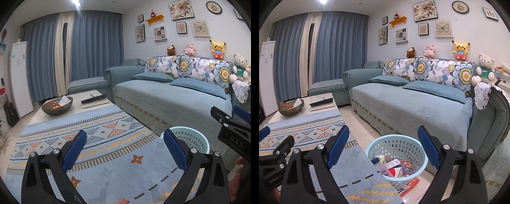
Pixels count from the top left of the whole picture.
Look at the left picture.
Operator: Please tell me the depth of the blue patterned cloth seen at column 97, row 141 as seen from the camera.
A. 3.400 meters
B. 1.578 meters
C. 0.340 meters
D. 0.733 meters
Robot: C.
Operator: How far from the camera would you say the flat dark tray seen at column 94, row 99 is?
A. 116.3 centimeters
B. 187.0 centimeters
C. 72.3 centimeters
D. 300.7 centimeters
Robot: C.
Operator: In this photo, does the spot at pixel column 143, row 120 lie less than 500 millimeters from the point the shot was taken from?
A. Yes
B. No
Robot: B.
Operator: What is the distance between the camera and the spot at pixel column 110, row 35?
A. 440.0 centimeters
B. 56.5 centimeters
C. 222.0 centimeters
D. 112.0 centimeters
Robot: C.
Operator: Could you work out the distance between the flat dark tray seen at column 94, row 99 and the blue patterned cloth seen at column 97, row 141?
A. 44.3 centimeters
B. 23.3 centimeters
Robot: A.
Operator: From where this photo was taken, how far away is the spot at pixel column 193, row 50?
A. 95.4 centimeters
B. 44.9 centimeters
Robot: A.
